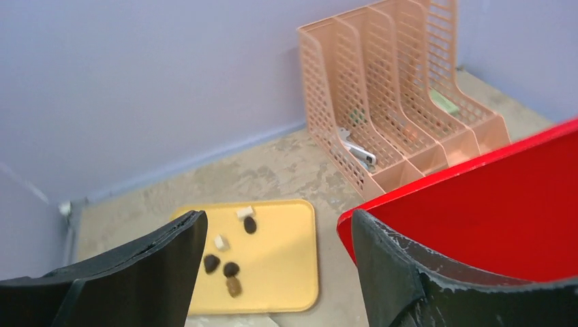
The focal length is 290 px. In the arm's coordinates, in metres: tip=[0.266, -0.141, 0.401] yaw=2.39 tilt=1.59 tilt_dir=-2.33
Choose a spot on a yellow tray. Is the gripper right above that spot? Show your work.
Yellow tray: pixel (273, 255)
Spot straight below the gripper: below the image
Offset right in the image ≈ -0.083 m
Offset up in the image ≈ 0.175 m
Image right, in the arm's axes = (cos(yaw), sin(yaw)) = (cos(2.39), sin(2.39)) = (-0.731, 0.683)
Image up, in the arm's axes = (-sin(yaw), cos(yaw)) = (-0.683, -0.731)
Move = offset right * image right + offset up * image up = -0.083 * (-0.731, 0.683) + 0.175 * (-0.683, -0.731) = (-0.059, -0.185) m
New position = tip + move = (0.266, -0.141) + (-0.059, -0.185) = (0.207, -0.326) m
Distance to move = sqrt((-0.059)^2 + (-0.185)^2) = 0.194 m
Lined up (within 0.02 m)? 0.194 >= 0.02, so no
